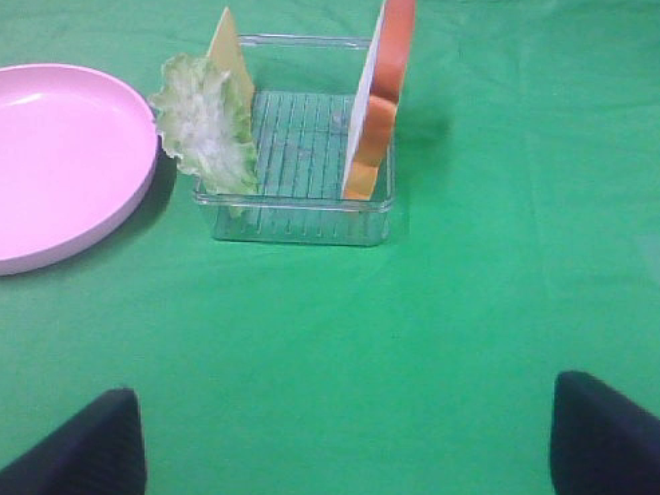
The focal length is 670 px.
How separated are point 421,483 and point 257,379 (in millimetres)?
111

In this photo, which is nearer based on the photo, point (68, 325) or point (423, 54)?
point (68, 325)

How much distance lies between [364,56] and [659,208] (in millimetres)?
266

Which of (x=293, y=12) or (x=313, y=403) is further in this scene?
(x=293, y=12)

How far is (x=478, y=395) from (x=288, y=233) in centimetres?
16.7

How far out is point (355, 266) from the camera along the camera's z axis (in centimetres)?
45.2

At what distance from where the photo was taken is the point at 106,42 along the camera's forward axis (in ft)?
2.046

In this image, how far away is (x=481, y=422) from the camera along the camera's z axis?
14.90 inches

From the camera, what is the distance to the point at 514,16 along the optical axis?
2.143 ft

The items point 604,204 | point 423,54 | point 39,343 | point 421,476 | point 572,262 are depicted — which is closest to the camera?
point 421,476

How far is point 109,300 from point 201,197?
89 millimetres

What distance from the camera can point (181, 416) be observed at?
38.2 cm

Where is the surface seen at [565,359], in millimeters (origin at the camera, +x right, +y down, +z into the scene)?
(143, 68, 405)

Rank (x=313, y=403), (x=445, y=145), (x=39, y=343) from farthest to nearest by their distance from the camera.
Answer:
(x=445, y=145), (x=39, y=343), (x=313, y=403)

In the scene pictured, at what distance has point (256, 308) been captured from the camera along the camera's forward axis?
42.9 cm

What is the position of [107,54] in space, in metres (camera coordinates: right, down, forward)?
(-0.200, -0.174, 0.611)

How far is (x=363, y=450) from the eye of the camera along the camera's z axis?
368mm

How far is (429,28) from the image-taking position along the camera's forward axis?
25.17 inches

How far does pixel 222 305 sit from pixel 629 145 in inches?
13.51

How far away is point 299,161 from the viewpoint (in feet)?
1.702

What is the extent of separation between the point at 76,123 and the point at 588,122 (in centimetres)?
41.2

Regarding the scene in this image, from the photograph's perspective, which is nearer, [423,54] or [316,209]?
[316,209]

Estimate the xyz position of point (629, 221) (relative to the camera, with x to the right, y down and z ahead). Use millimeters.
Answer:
(214, -19, 478)
